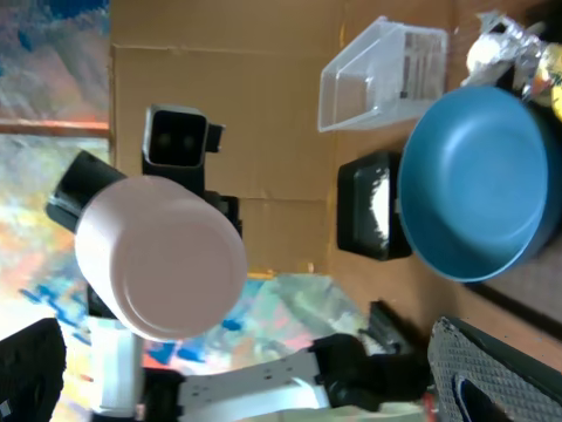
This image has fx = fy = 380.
Current distance from fingertips to the crumpled foil near (501, 47) in inches? 17.1 in.
does the tool need to go right to center on the snack packet near (559, 87)
True or false? True.
Along the approach direction, how far is the snack packet near (559, 87) past the fingertips in inches? 9.5 in.
